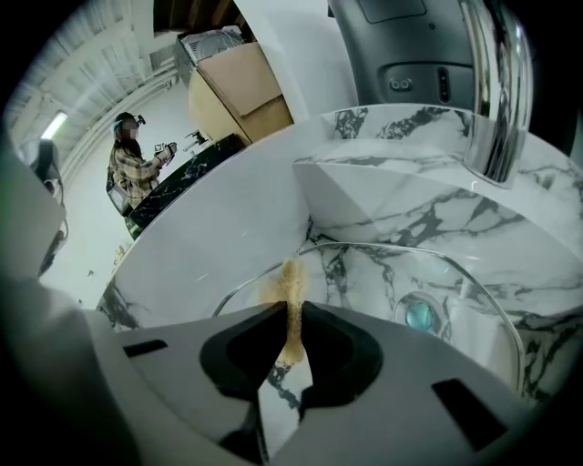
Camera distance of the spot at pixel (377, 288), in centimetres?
The spot at pixel (377, 288) appears at a camera distance of 14.9 centimetres.
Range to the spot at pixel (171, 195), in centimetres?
In this image, the depth of the spot at pixel (171, 195) is roughly 39.2 centimetres.
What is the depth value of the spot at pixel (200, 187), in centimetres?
The estimated depth of the spot at pixel (200, 187) from the camera is 11.0 centimetres.
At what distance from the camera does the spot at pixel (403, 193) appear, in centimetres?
The camera is separated from the spot at pixel (403, 193) by 9.0 centimetres.
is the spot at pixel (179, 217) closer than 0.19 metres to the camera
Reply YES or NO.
YES.
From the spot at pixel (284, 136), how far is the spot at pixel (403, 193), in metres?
distance from the spot at pixel (284, 136) to the spot at pixel (403, 193) is roughly 0.137 metres
